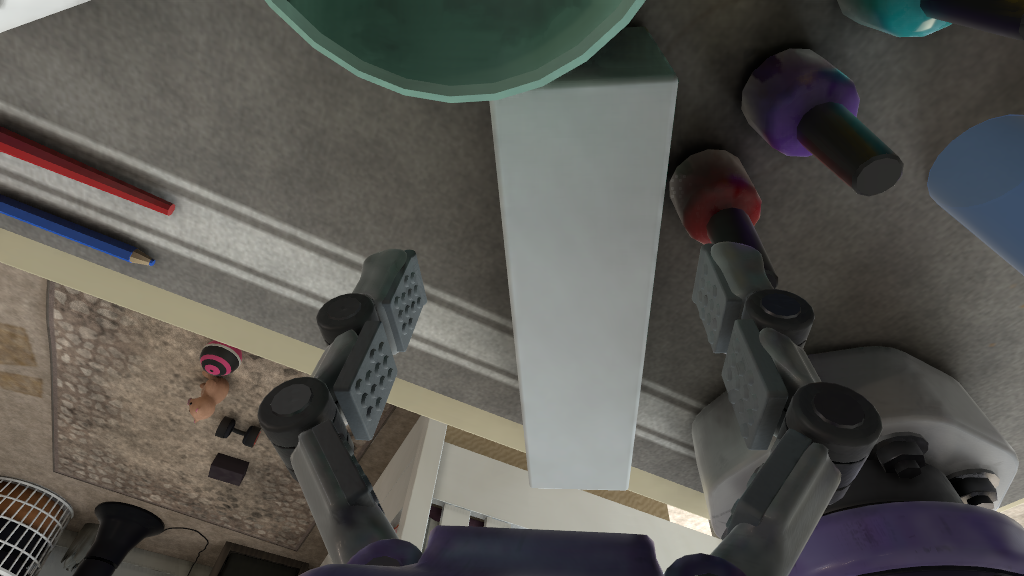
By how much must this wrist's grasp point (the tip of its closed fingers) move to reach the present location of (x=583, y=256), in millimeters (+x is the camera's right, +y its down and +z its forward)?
(12, -9, 35)

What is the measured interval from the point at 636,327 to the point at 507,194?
7.0 cm

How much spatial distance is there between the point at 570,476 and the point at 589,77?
0.187m

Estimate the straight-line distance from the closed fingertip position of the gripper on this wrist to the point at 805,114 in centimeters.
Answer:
9.8

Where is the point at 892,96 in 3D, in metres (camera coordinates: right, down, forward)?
(0.139, -0.070, 0.184)

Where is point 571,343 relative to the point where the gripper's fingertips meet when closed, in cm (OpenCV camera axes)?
(1.2, 2.2, 6.0)

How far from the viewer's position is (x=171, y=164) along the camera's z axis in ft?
0.728

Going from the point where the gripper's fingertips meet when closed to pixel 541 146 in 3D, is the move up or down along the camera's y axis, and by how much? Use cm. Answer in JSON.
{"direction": "up", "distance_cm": 3.9}

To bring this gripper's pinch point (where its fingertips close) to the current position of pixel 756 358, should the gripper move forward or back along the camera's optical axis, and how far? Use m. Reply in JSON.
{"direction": "back", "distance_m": 0.037}

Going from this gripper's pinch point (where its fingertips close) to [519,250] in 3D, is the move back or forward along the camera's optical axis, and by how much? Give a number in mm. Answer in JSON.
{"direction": "forward", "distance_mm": 35}

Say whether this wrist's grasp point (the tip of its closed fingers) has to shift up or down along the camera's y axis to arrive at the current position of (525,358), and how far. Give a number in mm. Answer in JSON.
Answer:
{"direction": "down", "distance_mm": 29}

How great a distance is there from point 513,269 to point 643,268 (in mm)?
43

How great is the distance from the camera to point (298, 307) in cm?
27.1

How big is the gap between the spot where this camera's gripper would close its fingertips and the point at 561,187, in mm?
35

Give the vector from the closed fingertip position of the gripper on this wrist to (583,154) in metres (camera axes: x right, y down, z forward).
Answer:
(0.009, -0.037, 0.013)

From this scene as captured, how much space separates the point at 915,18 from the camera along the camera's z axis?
139 millimetres

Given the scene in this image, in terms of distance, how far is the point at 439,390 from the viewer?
12.04 inches

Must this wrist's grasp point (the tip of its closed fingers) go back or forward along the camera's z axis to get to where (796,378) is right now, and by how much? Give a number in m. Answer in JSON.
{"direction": "back", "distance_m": 0.041}

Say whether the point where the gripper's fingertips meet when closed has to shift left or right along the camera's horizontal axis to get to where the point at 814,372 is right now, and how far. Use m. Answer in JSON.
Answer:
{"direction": "right", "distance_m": 0.046}

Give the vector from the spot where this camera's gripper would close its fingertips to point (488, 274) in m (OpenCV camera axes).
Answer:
(-0.023, -0.005, 0.118)
